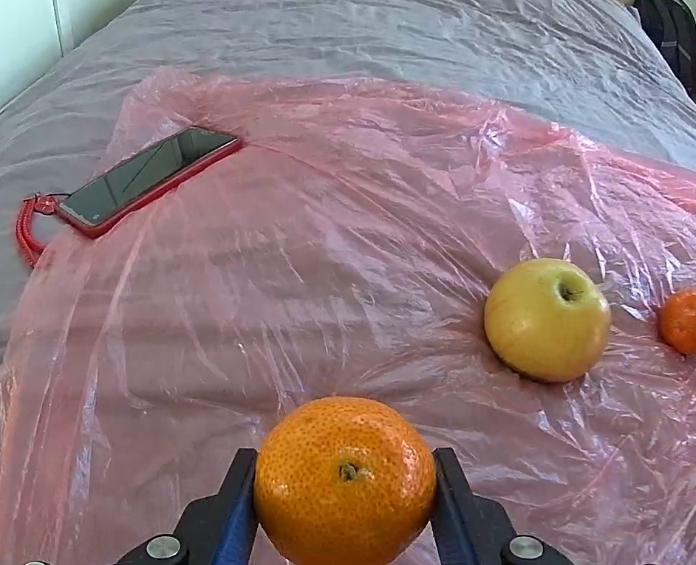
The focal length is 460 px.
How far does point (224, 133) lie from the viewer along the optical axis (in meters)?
0.395

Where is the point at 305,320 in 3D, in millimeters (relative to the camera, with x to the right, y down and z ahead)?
(-22, 19, 235)

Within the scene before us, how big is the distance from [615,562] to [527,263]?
162 millimetres

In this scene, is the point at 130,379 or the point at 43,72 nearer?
the point at 130,379

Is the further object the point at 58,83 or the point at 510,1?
the point at 510,1

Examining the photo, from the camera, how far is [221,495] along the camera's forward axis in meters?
0.087

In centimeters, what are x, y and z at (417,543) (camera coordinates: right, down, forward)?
(2.9, 10.5, 16.1)

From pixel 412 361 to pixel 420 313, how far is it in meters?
0.031

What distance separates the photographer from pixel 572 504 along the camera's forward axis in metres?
0.174

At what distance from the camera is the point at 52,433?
171mm

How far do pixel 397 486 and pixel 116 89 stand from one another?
53.7 centimetres

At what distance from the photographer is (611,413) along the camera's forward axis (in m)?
0.213

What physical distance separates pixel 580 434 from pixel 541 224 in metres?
0.153

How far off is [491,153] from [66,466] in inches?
13.97

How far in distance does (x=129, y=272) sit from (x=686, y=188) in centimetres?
49.6

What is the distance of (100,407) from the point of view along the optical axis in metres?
0.185

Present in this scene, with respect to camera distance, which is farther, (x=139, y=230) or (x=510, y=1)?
(x=510, y=1)

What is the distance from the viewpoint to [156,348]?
0.212 meters

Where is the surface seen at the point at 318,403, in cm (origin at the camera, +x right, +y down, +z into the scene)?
(-0.7, 2.9, 10.8)

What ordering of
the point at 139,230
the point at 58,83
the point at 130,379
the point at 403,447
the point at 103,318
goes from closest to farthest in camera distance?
the point at 403,447 < the point at 130,379 < the point at 103,318 < the point at 139,230 < the point at 58,83

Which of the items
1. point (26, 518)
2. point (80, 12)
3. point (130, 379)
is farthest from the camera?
point (80, 12)

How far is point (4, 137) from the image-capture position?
400mm

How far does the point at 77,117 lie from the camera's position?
0.411 m
